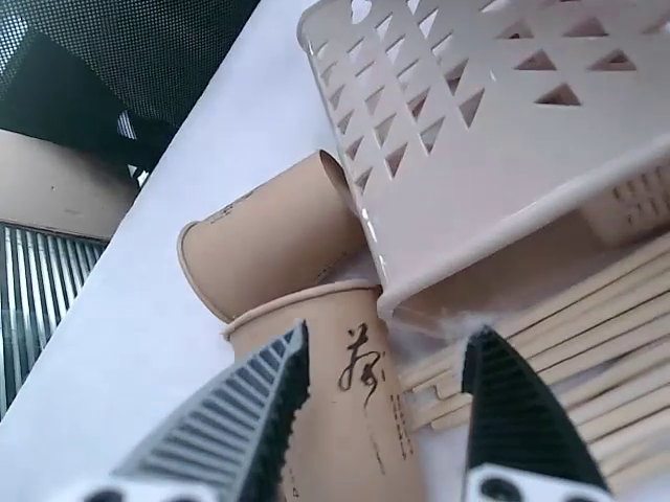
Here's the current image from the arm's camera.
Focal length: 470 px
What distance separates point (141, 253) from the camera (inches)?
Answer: Roughly 17.8 in.
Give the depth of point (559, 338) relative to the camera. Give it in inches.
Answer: Roughly 7.2 in.
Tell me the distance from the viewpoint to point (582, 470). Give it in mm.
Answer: Roughly 77 mm.
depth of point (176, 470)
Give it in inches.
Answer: Roughly 3.2 in.
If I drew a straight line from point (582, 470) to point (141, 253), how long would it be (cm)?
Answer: Roughly 43.7 cm.
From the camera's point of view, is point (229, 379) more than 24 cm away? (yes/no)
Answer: No.
